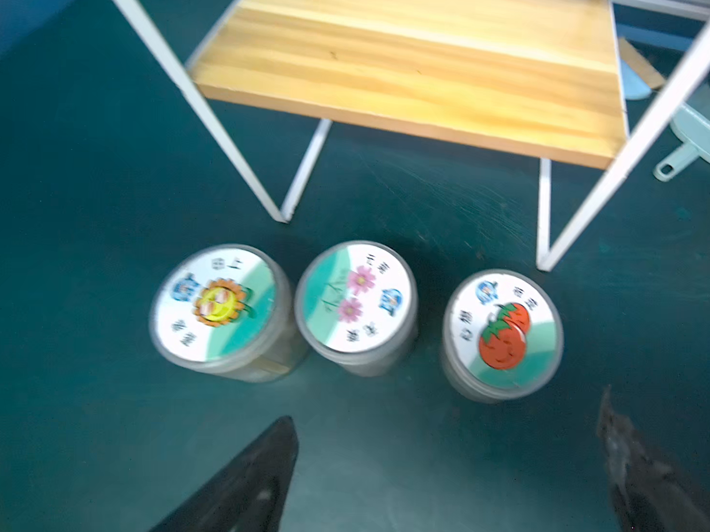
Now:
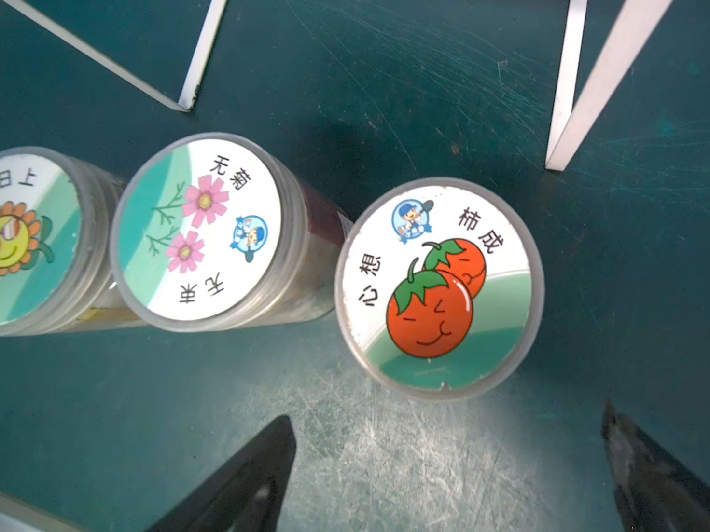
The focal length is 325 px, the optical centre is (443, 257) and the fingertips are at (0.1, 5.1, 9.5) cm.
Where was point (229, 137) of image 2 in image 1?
[372, 243]
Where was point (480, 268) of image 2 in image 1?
[527, 319]
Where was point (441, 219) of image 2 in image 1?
[503, 291]
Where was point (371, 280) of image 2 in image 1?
[466, 325]
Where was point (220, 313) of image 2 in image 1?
[374, 347]
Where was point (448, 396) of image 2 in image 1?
[516, 391]
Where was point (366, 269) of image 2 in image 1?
[463, 319]
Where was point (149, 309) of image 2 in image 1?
[326, 346]
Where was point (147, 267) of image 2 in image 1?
[323, 319]
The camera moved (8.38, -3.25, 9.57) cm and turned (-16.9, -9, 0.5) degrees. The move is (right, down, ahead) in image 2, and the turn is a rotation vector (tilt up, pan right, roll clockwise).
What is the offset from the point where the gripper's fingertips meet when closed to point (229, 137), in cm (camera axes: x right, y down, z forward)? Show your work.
Match in image 1: (372, 243)
Lens distortion: small
Corrected for the turn = (372, 243) rotated by (16.9, 9, -0.5) degrees = (421, 144)
Shift in x = 421 - 229 = 192 px
Pixels from centre = 421 - 443 = -22 px
Depth = (focal length · move right - pixels from centre · move ahead) / shift = (325 · 8.38 - (-22) · 9.57) / 192 = (2723.5 - (-210.54)) / 192 = 2934.04 / 192 = 15.3 cm
Right of the camera ≈ -10.1 cm
Down from the camera ≈ -5.3 cm
From the fingertips = (right, down, depth) - fingertips = (-10.1, -5.3, 15.3) - (0.1, 5.1, 9.5) = (-10.2, -10.4, 5.8) cm
Would closing now pinch that exact spot? no
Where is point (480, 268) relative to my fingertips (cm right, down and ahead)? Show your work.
Match in image 1: (527, 319)
Lens distortion: small
Corrected for the turn = (527, 319) rotated by (16.9, 9, -0.5) degrees = (583, 222)
Shift in x = 583 - 480 = 103 px
Pixels from centre = 583 - 443 = 140 px
Depth = (focal length · move right - pixels from centre · move ahead) / shift = (325 · 8.38 - 140 · 9.57) / 103 = (2723.5 - 1339.8) / 103 = 1383.7 / 103 = 13.4 cm
Right of the camera = (x - centre x) · depth / focal length = (480 - 443) · 13.4 / 325 = 1.5 cm
Down from the camera = (y - centre y) · depth / focal length = (268 - 257) · 13.4 / 325 = 0.5 cm
From the fingertips = (right, down, depth) - fingertips = (1.5, 0.5, 13.4) - (0.1, 5.1, 9.5) = (1.4, -4.6, 3.9) cm
Would closing now pinch that exact spot? no
